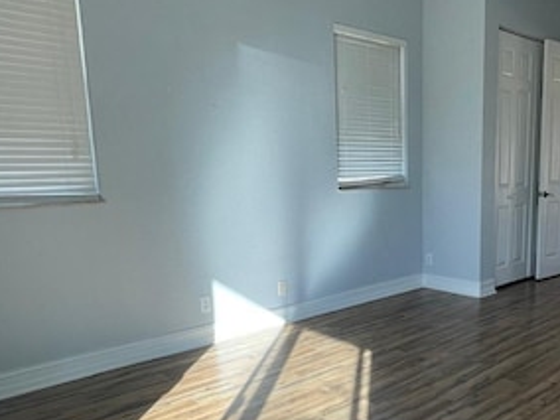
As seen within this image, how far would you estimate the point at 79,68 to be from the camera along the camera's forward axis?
323cm

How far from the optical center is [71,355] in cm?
322

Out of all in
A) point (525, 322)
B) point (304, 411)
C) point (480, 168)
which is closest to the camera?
point (304, 411)

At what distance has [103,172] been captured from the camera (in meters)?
3.29

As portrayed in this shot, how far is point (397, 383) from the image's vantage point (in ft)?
9.17

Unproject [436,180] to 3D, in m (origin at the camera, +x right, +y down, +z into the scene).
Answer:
(1.51, -0.28, 4.76)

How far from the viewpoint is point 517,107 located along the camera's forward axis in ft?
15.4

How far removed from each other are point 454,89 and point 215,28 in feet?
7.07

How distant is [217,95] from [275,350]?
68.8 inches

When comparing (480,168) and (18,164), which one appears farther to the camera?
(480,168)

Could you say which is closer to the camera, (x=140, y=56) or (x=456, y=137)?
(x=140, y=56)

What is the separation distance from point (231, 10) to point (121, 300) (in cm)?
203

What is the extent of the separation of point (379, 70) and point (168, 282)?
8.42 feet

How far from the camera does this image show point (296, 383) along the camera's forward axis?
2926 millimetres

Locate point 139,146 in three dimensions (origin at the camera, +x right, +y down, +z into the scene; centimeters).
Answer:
(-81, -36, 339)

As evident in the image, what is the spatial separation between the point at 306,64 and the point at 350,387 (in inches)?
97.1

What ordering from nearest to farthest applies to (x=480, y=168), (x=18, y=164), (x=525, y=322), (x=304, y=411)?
(x=304, y=411) → (x=18, y=164) → (x=525, y=322) → (x=480, y=168)

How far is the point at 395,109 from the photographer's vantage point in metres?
4.71

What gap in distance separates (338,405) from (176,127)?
6.55 ft

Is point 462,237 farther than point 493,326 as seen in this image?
Yes

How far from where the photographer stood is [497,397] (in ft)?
8.20

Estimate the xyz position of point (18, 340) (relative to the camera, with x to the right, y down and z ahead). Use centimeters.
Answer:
(-138, 72, 308)

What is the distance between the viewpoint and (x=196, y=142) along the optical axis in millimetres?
3591
